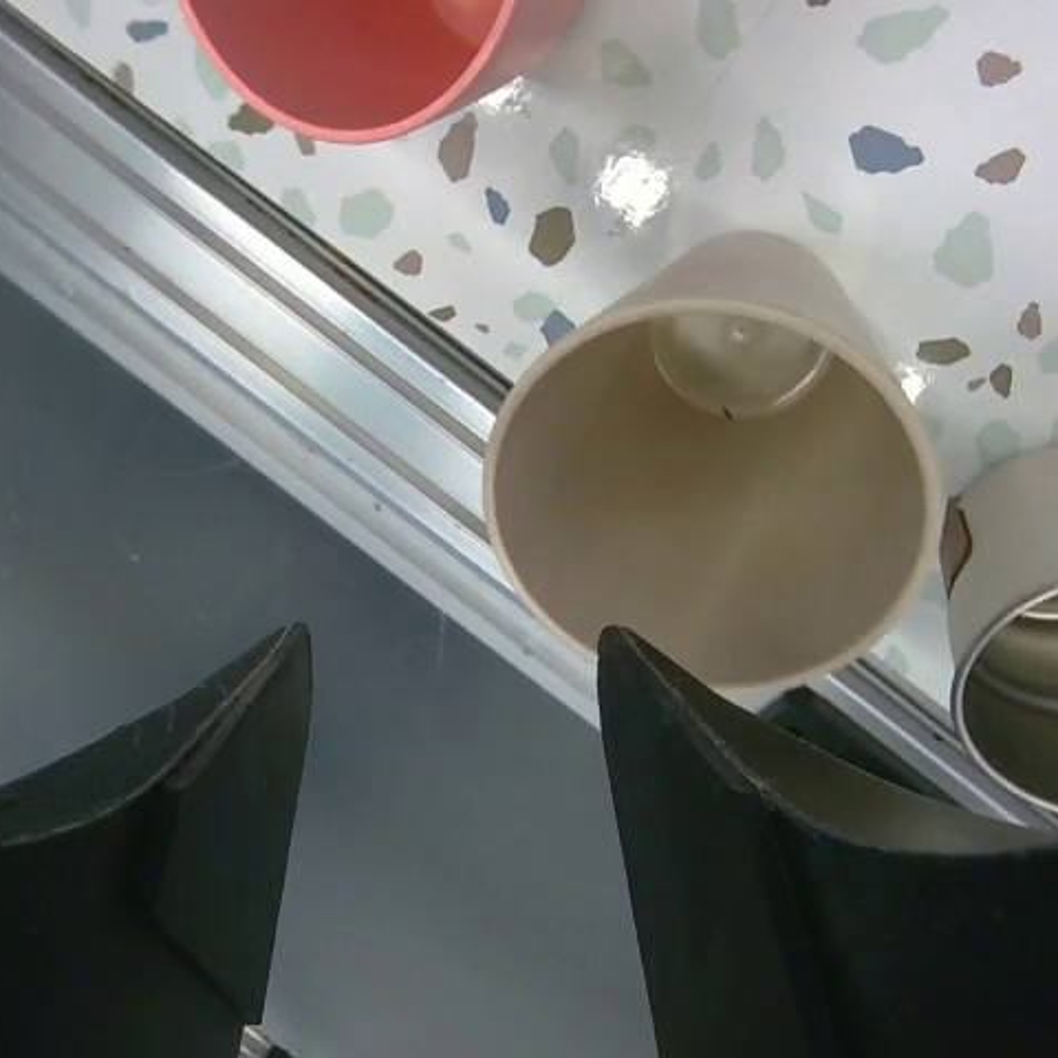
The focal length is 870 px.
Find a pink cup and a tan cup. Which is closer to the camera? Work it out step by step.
Pink cup: pixel (342, 71), depth ≈ 19.4 cm
Tan cup: pixel (715, 486), depth ≈ 24.8 cm
Comparison: 19.4 < 24.8
Answer: pink cup
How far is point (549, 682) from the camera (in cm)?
36.5
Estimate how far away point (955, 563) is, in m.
0.255
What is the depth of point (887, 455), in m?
0.193
